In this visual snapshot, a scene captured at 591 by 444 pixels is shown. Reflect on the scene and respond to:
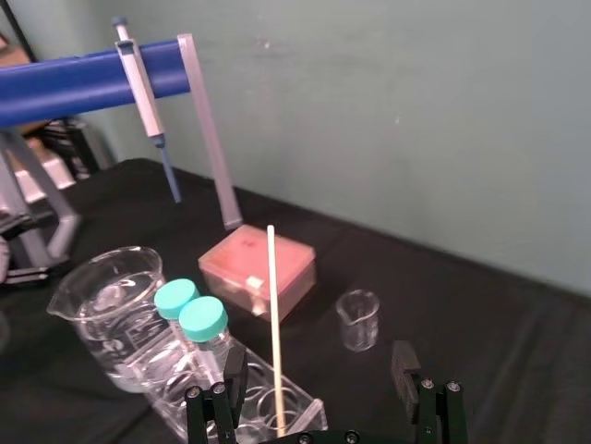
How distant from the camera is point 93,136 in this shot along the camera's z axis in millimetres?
1567

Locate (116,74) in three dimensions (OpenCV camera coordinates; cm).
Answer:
(-24.3, -20.4, 48.0)

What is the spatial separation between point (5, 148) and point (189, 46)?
0.28 m

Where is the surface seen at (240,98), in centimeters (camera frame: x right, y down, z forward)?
(-15.5, -34.1, 95.8)

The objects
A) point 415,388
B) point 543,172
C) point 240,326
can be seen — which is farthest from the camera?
point 543,172

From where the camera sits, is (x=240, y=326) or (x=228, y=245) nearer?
(x=240, y=326)

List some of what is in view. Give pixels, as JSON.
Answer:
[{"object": "thermometer", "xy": [274, 324]}]

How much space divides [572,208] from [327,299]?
480mm

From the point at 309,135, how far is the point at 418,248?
1.601 ft

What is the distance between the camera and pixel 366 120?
2.517 ft

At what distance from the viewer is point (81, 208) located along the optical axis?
70.5cm

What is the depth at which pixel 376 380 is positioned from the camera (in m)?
0.34

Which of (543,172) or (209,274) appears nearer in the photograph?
(209,274)

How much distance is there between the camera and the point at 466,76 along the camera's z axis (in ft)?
1.99

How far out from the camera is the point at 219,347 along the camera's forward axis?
0.913ft

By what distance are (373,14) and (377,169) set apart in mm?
308

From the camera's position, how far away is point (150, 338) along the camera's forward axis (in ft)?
1.06

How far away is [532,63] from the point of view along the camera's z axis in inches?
21.35
